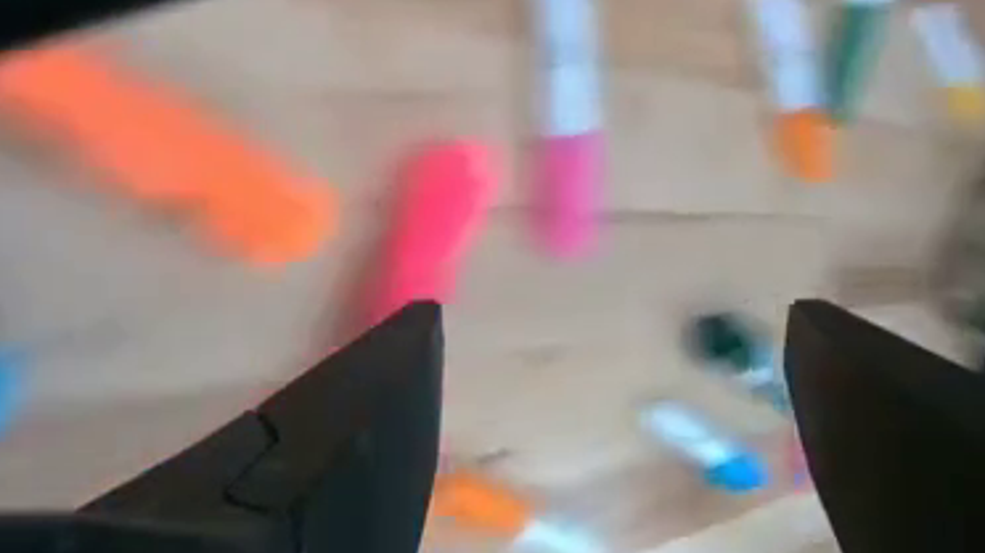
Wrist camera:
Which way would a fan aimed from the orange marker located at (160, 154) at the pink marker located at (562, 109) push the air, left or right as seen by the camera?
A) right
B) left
A
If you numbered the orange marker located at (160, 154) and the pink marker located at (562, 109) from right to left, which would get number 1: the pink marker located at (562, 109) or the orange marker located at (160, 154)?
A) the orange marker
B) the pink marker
B
